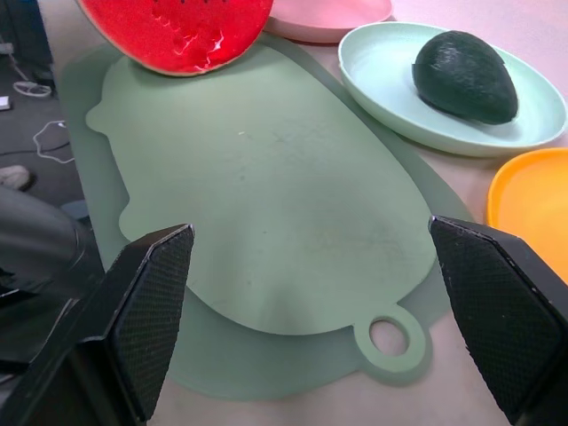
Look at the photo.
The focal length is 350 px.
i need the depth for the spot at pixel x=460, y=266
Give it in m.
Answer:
0.085 meters
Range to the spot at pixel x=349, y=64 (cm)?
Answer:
31.0 centimeters
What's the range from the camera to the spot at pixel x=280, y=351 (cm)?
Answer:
15.4 centimeters
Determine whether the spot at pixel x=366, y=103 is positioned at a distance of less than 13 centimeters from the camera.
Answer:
no
